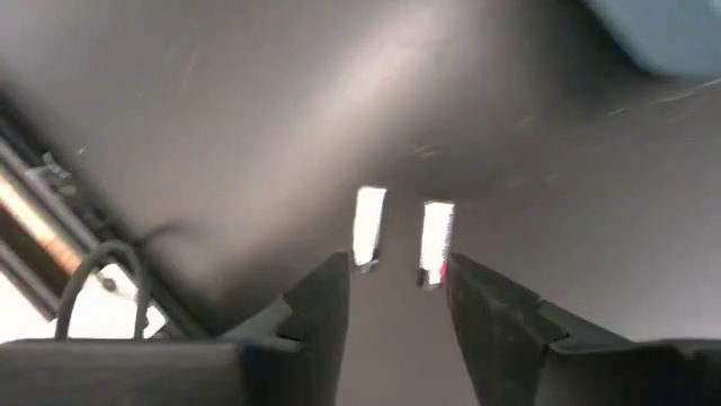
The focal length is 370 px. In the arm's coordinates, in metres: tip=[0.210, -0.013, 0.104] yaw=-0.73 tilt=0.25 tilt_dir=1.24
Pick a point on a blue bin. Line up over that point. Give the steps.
Blue bin: at (665, 27)
Spot straight below the gripper: (400, 218)
Gap right in the image: about 0.122 m
Gap up in the image: about 0.093 m
Image right, in the arm's axes = (cos(yaw), sin(yaw)) = (cos(-0.73), sin(-0.73)) = (0.745, -0.667)
Image up, in the arm's axes = (-sin(yaw), cos(yaw)) = (0.667, 0.745)
Move = gap right * image right + gap up * image up = 0.122 * (0.745, -0.667) + 0.093 * (0.667, 0.745) = (0.153, -0.012) m
New position = tip + move = (0.210, -0.013) + (0.153, -0.012) = (0.363, -0.025) m
Distance to move = sqrt(0.153^2 + (-0.012)^2) = 0.153 m
Lined up before the move (within 0.02 m)? 0.153 >= 0.02, so no
